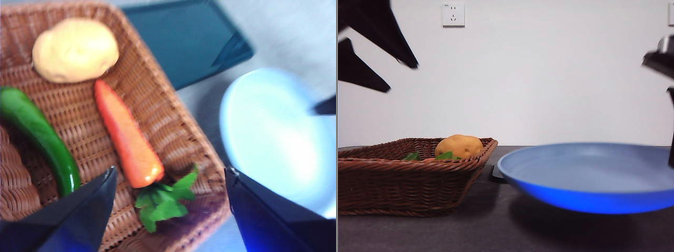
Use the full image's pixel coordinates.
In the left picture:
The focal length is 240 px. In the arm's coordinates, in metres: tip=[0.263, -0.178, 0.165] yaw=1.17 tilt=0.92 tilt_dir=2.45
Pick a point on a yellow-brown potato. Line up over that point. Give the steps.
Yellow-brown potato: pixel (75, 50)
Spot straight below the gripper: (125, 215)
Error right in the picture ≈ -0.076 m
Error up in the picture ≈ 0.148 m
Picture right, in the arm's axes = (cos(yaw), sin(yaw)) = (cos(1.17), sin(1.17)) = (0.390, 0.921)
Picture up, in the arm's axes = (-sin(yaw), cos(yaw)) = (-0.921, 0.390)
Move = error right × picture right + error up × picture up = -0.076 × (0.390, 0.921) + 0.148 × (-0.921, 0.390) = (-0.166, -0.012) m
Goal = tip + move = (0.263, -0.178) + (-0.166, -0.012) = (0.097, -0.190) m
Distance to move = √((-0.166)² + (-0.012)²) = 0.166 m
Lined up already (within 0.02 m)? 0.166 ≥ 0.02, so no
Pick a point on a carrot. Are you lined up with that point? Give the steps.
Carrot: pixel (128, 138)
Spot straight below the gripper: (125, 215)
Error right in the picture ≈ -0.009 m
Error up in the picture ≈ 0.071 m
Picture right, in the arm's axes = (cos(yaw), sin(yaw)) = (cos(1.17), sin(1.17)) = (0.390, 0.921)
Picture up, in the arm's axes = (-sin(yaw), cos(yaw)) = (-0.921, 0.390)
Move = error right × picture right + error up × picture up = -0.009 × (0.390, 0.921) + 0.071 × (-0.921, 0.390) = (-0.069, 0.019) m
Goal = tip + move = (0.263, -0.178) + (-0.069, 0.019) = (0.194, -0.159) m
Distance to move = √((-0.069)² + 0.019²) = 0.072 m
Lined up (within 0.02 m)? 0.072 ≥ 0.02, so no
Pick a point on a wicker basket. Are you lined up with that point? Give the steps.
Wicker basket: pixel (173, 126)
Spot straight below the gripper: (125, 215)
Error right in the picture ≈ 0.040 m
Error up in the picture ≈ 0.092 m
Picture right, in the arm's axes = (cos(yaw), sin(yaw)) = (cos(1.17), sin(1.17)) = (0.390, 0.921)
Picture up, in the arm's axes = (-sin(yaw), cos(yaw)) = (-0.921, 0.390)
Move = error right × picture right + error up × picture up = 0.040 × (0.390, 0.921) + 0.092 × (-0.921, 0.390) = (-0.069, 0.073) m
Goal = tip + move = (0.263, -0.178) + (-0.069, 0.073) = (0.194, -0.105) m
Distance to move = √((-0.069)² + 0.073²) = 0.100 m
Lined up (within 0.02 m)? 0.100 ≥ 0.02, so no
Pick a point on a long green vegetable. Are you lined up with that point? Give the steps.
Long green vegetable: pixel (39, 136)
Spot straight below the gripper: (125, 215)
Error right in the picture ≈ -0.091 m
Error up in the picture ≈ 0.061 m
Picture right, in the arm's axes = (cos(yaw), sin(yaw)) = (cos(1.17), sin(1.17)) = (0.390, 0.921)
Picture up, in the arm's axes = (-sin(yaw), cos(yaw)) = (-0.921, 0.390)
Move = error right × picture right + error up × picture up = -0.091 × (0.390, 0.921) + 0.061 × (-0.921, 0.390) = (-0.092, -0.060) m
Goal = tip + move = (0.263, -0.178) + (-0.092, -0.060) = (0.171, -0.238) m
Distance to move = √((-0.092)² + (-0.060)²) = 0.110 m
Lined up (within 0.02 m)? 0.110 ≥ 0.02, so no
